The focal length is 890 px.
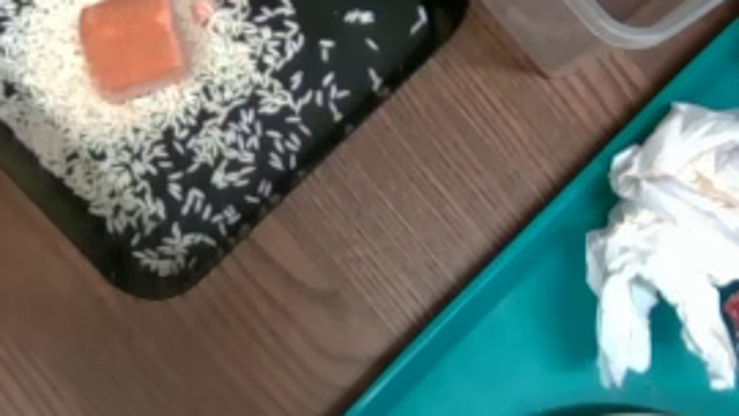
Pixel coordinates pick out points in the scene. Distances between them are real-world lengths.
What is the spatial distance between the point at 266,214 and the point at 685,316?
0.172m

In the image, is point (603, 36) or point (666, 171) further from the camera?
point (666, 171)

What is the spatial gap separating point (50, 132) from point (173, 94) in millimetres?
56

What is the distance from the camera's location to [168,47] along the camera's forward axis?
1.184ft

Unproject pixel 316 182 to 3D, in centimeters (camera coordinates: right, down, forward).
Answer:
(-2.4, -1.1, 39.1)

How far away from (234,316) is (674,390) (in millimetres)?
192

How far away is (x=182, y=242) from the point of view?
0.380 meters

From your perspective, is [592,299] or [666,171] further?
[592,299]

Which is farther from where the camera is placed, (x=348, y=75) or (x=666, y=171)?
(x=348, y=75)

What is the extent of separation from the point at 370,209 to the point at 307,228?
0.028 meters

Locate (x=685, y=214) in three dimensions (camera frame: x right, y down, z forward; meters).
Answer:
(0.117, 0.004, 0.354)

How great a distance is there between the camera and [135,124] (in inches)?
15.02

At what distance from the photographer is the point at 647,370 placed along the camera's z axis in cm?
39.2

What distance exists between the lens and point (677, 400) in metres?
0.392

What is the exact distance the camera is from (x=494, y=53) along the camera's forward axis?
403mm

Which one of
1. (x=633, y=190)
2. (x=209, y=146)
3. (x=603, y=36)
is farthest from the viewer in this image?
(x=209, y=146)

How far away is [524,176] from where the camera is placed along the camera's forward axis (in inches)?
15.72

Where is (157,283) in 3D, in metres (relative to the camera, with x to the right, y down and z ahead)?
(-0.093, 0.033, 0.378)

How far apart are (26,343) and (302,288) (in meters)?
0.124

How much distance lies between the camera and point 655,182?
357 millimetres

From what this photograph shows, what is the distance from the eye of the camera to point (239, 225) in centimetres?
38.3

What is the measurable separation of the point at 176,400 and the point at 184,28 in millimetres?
161

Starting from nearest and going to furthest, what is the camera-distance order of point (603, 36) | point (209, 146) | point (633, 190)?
point (603, 36) → point (633, 190) → point (209, 146)
